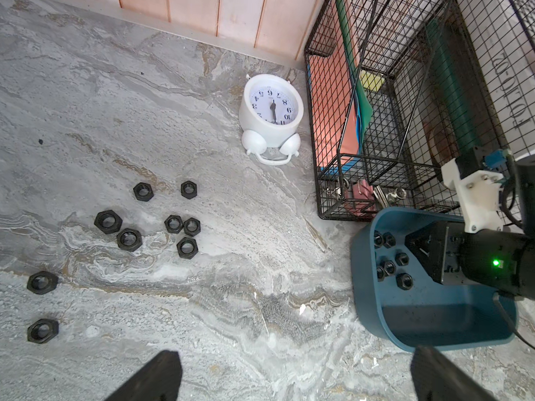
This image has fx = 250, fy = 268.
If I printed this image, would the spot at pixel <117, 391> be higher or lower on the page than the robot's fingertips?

In the image, the spot at pixel <117, 391> appears lower than the robot's fingertips.

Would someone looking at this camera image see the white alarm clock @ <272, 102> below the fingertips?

No.

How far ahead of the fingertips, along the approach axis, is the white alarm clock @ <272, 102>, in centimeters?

32 cm from the fingertips.

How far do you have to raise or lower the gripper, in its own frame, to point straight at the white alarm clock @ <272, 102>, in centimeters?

The gripper's vertical error to the white alarm clock @ <272, 102>, expressed in its own frame, is 7 cm up.

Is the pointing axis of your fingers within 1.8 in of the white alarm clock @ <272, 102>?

No

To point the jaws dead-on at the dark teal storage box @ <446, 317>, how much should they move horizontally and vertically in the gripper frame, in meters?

You'd move 0.23 m to the right and 0.21 m down.

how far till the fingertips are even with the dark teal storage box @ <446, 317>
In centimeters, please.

About 21 cm along the axis.

